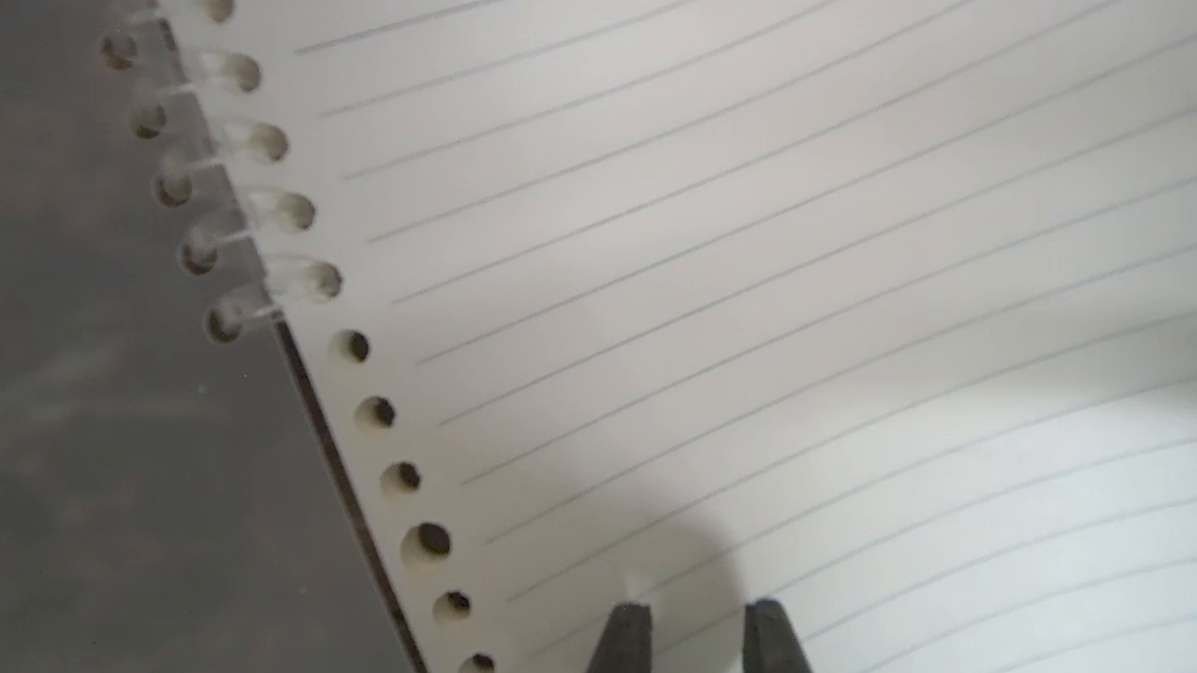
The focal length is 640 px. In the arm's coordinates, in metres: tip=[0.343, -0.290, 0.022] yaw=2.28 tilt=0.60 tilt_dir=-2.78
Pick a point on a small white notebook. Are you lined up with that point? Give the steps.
Small white notebook: pixel (950, 179)
Going straight down, the gripper lands at: (685, 617)
Error right in the image ≈ 0.038 m
Error up in the image ≈ 0.065 m
Image right, in the arm's axes = (cos(yaw), sin(yaw)) = (cos(2.28), sin(2.28)) = (-0.651, 0.759)
Image up, in the arm's axes = (-sin(yaw), cos(yaw)) = (-0.759, -0.651)
Move = error right * image right + error up * image up = 0.038 * (-0.651, 0.759) + 0.065 * (-0.759, -0.651) = (-0.074, -0.013) m
Goal = tip + move = (0.343, -0.290) + (-0.074, -0.013) = (0.269, -0.303) m
Length of the move = sqrt((-0.074)^2 + (-0.013)^2) = 0.075 m
Lined up (within 0.02 m)? 0.075 >= 0.02, so no
